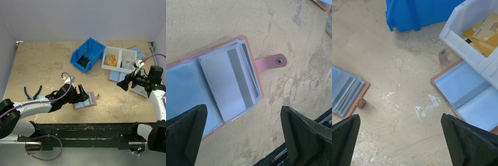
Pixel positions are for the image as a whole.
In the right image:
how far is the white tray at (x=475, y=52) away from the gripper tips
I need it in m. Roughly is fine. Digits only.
0.21
